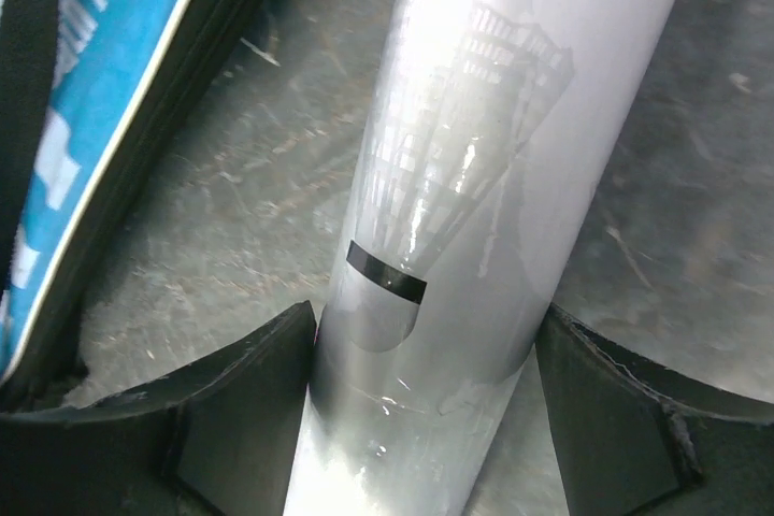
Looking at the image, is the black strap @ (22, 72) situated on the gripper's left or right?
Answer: left
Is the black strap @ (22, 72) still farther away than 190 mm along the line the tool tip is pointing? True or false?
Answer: false
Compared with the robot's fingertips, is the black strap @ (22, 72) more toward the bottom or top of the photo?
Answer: top
